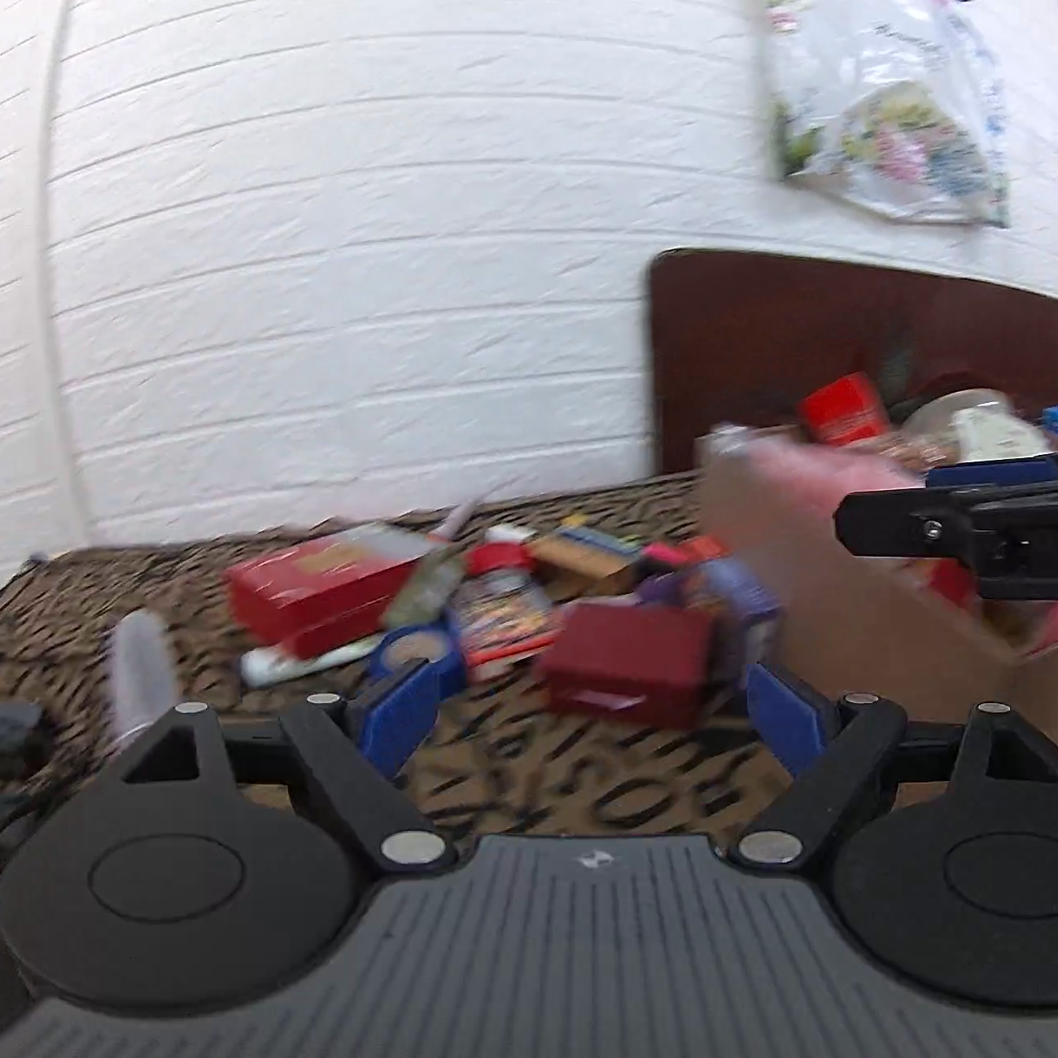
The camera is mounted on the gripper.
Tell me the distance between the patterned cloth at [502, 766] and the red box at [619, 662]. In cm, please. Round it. about 7 centimetres
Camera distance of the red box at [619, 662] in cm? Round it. about 26 centimetres
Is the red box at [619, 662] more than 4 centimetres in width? yes
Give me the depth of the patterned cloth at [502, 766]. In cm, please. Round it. about 24 centimetres
